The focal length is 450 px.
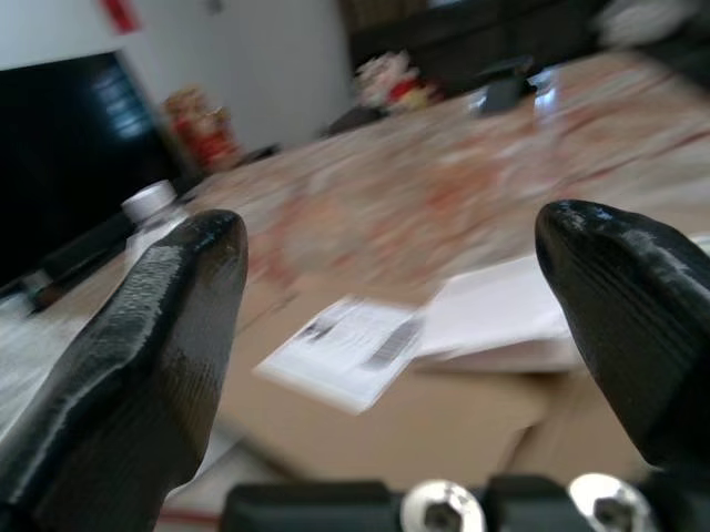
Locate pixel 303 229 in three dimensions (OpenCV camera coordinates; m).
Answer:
(-0.060, -0.039, 0.568)

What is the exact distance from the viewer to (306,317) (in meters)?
0.35

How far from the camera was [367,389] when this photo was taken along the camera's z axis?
0.25 m

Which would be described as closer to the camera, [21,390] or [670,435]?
[670,435]

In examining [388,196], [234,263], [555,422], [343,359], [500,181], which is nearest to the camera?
[234,263]

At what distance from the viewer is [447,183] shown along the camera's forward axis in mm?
524

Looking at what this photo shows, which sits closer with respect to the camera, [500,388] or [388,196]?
[500,388]

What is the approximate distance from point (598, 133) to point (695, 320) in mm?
514

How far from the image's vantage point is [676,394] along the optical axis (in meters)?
0.06

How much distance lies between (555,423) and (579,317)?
14.7cm

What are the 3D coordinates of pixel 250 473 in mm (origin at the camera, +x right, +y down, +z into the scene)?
(-57, 120, 253)

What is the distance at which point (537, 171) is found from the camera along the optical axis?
0.46 metres

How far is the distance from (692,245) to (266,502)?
69 millimetres

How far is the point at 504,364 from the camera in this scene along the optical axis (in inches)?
9.05

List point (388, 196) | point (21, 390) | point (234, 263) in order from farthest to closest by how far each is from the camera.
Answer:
point (388, 196), point (21, 390), point (234, 263)

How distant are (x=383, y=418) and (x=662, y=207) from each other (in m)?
0.26

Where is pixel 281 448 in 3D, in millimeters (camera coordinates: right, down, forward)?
(-36, 98, 234)

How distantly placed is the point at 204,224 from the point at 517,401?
18.6 cm

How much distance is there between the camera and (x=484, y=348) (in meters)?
0.23

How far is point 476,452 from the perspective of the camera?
0.645 ft

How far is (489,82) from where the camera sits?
73.7 cm

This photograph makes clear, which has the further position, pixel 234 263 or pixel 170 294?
pixel 234 263
